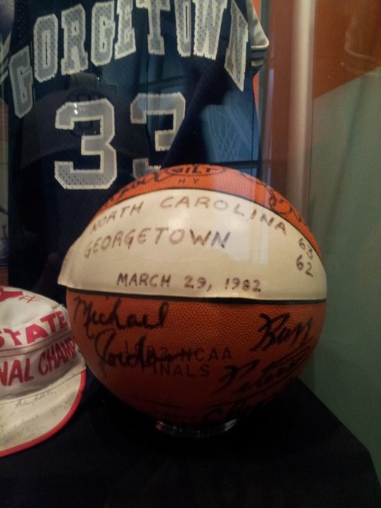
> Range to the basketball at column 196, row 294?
46.6 cm
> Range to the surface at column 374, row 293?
64.1 cm
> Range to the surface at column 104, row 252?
50.0 cm
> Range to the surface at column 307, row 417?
61.4 cm
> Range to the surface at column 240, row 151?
69.6 cm
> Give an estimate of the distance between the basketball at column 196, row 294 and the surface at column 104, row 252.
10.0 cm
